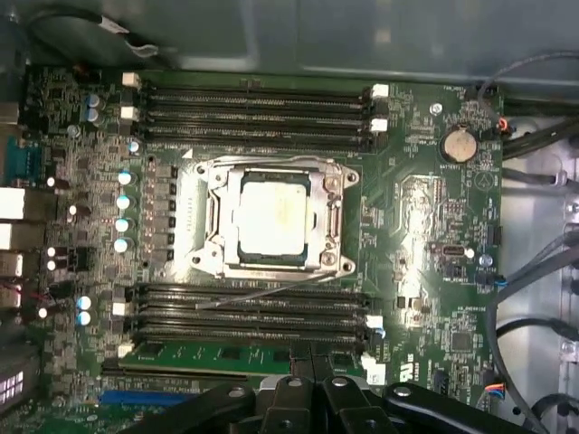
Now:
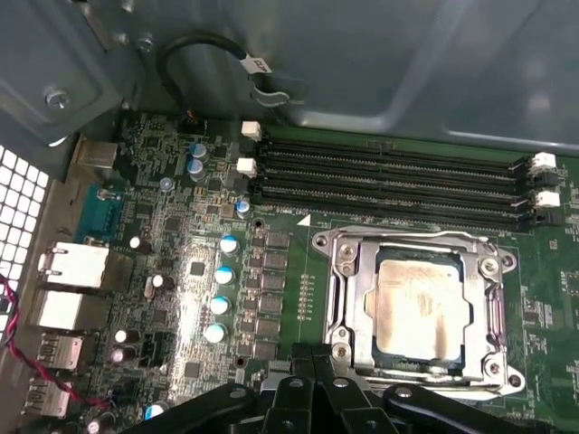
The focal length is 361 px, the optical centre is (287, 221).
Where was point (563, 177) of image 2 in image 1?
[408, 102]
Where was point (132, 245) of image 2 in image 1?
[49, 184]
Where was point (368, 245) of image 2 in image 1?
[236, 171]
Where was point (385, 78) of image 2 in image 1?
[227, 30]
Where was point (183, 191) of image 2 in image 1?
[88, 135]
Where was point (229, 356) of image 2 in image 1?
[137, 261]
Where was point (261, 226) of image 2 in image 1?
[153, 161]
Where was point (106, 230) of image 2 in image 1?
[28, 172]
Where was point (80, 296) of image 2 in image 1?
[10, 225]
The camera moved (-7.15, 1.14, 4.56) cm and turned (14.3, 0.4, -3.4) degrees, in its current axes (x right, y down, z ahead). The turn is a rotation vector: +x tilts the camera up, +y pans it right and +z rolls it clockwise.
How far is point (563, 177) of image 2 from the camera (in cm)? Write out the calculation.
In image 1: (408, 102)
Lens distortion: small
Without the rotation = (408, 102) rotated by (-14.3, -0.4, 3.4) degrees = (404, 203)
Parallax in x = 404 - 563 = -159 px
Pixels from centre = 404 - 287 = 117 px
Depth = (focal length * move right - pixels from centre * move ahead) / parallax = (361 * (-7.15) - 117 * 4.56) / (-159) = (-2581.15 - 533.52) / (-159) = -3114.67 / (-159) = 19.6 cm
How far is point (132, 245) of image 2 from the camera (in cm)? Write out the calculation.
In image 1: (49, 184)
Lens distortion: small
Without the rotation = (49, 184) rotated by (-14.3, -0.4, 3.4) degrees = (45, 260)
Parallax in x = 45 - 132 = -87 px
Pixels from centre = 45 - 287 = -242 px
Depth = (focal length * move right - pixels from centre * move ahead) / parallax = (361 * (-7.15) - (-242) * 4.56) / (-87) = (-2581.15 - (-1103.52)) / (-87) = -1477.63 / (-87) = 17.0 cm
